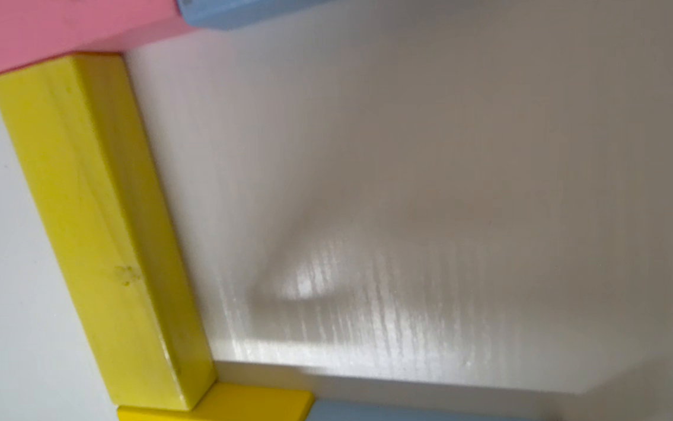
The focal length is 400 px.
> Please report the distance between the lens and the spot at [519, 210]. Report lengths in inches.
3.3 in
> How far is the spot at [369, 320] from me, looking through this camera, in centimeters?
10.1 cm
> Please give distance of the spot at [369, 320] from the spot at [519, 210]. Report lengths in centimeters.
4.3 cm
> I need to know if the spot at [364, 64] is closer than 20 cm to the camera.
yes
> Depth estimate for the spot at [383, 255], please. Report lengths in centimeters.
9.5 cm
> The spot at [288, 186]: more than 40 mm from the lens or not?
yes
